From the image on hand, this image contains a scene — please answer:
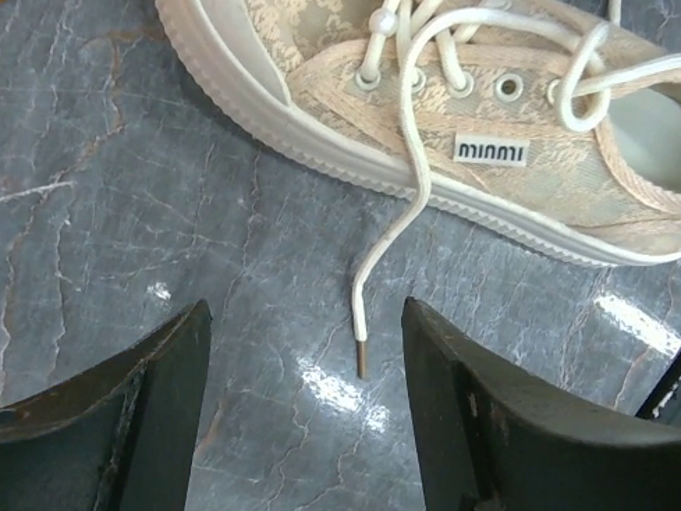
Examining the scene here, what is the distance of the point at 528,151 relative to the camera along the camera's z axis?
188 millimetres

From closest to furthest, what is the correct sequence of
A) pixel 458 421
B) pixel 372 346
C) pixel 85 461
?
pixel 85 461, pixel 458 421, pixel 372 346

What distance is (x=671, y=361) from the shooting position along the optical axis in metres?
0.29

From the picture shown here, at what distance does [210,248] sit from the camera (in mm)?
235

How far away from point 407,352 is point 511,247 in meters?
0.14

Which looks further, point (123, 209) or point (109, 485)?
point (123, 209)

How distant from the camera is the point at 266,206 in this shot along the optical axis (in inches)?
9.37

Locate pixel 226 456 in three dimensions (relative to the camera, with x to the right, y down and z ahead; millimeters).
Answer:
(-52, 92, 249)

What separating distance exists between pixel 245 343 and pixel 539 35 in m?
0.17

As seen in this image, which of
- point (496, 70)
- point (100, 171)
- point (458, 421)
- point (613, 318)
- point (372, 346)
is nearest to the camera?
point (458, 421)

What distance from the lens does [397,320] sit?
0.26 m

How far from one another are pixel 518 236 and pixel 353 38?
0.11m

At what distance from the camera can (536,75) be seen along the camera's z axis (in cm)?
17.9

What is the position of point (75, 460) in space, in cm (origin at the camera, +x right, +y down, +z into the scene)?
(-3.1, 2.4, 6.3)

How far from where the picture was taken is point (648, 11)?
10.41 inches

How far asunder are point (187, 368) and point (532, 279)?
0.20m

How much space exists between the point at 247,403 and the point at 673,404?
223mm

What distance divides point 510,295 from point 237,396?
0.452 feet

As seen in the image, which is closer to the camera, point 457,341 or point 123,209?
point 457,341

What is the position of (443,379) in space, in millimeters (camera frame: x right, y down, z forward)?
(19, 23, 105)

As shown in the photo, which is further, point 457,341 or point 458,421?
point 457,341

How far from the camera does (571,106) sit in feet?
0.55

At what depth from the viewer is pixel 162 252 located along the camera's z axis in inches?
9.09
